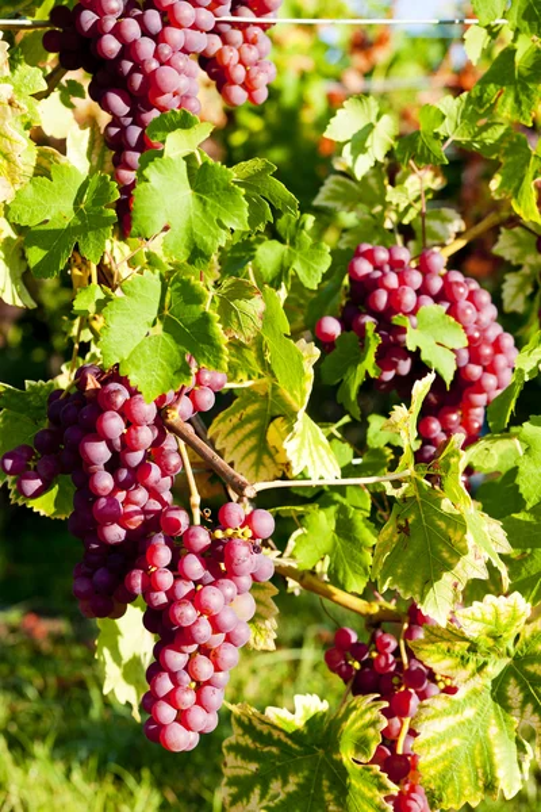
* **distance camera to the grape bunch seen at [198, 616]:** 0.81 m
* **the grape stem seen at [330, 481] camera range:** 0.86 m
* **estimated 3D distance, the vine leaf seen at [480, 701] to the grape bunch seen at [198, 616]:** 0.19 m
